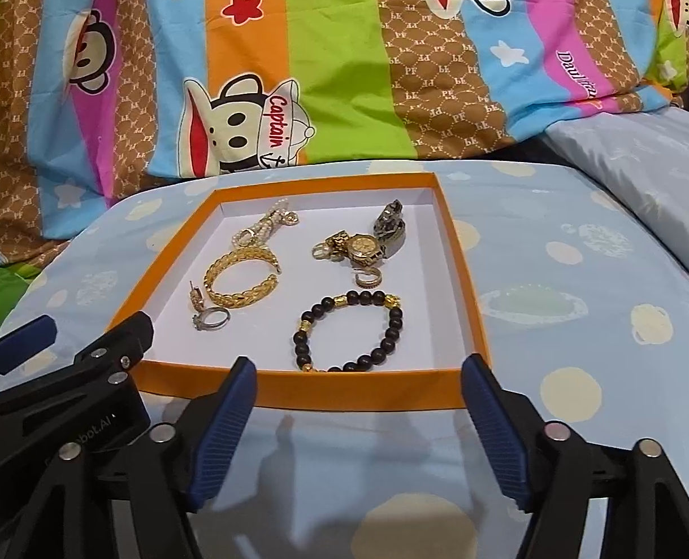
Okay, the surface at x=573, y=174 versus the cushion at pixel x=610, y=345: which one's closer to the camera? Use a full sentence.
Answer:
Out of the surface at x=573, y=174 and the cushion at pixel x=610, y=345, closest to the camera is the cushion at pixel x=610, y=345.
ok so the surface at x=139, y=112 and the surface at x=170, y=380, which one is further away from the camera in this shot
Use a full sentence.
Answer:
Seen from the camera, of the surface at x=139, y=112 and the surface at x=170, y=380 the further one is the surface at x=139, y=112.
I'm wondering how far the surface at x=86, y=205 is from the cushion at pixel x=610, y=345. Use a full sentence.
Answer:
Measured in 3D, the distance from the cushion at pixel x=610, y=345 to the surface at x=86, y=205 is 0.762 metres.
